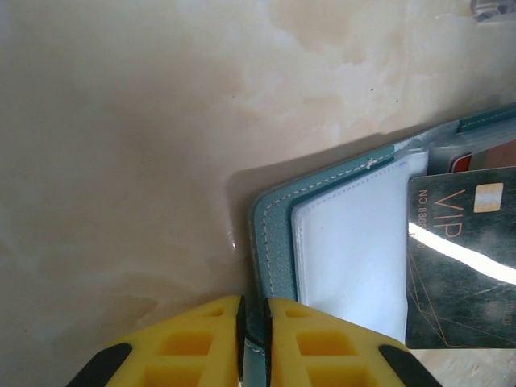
If the hand keeps moving straight where it points, how far until the fingertips are level with the black card?
A: 0.055 m B: 0.032 m
B

Camera distance of the card holder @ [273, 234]?
A: 0.156 m B: 0.050 m C: 0.089 m
C

Is the arm lined up on the black card, give or take 0.04 m?
A: Yes B: No
B

In the image from the wrist camera, what shift lines the gripper up on the card holder?
A: right 0.005 m, down 0.024 m B: right 0.005 m, up 0.024 m
B

